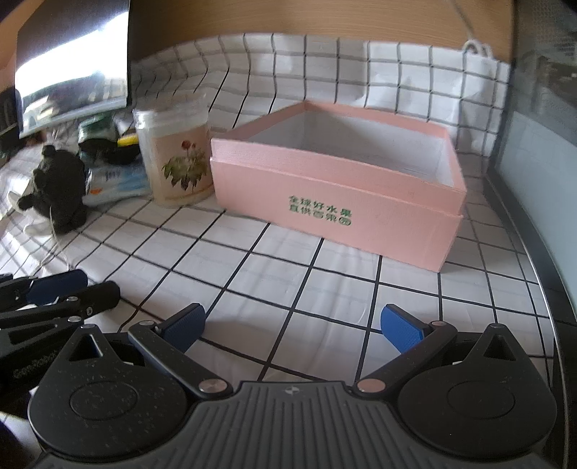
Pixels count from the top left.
Prompt: Find the distance between the pink box at pixel (x=335, y=180) and the camera. Give it in cm.
Response: 17.7

Prompt: Is pixel (x=308, y=303) more distant from the camera than 40 cm?
Response: Nope

Prompt: How far back from the lens is pixel (x=333, y=324)? Give it in cm.
Response: 15.1

Prompt: how far away is pixel (x=240, y=327) from the camera in this shot
Give it in cm.
Response: 14.8

Prompt: how far away is pixel (x=255, y=281) from the camera in this shot
Give it in cm.
Response: 17.7

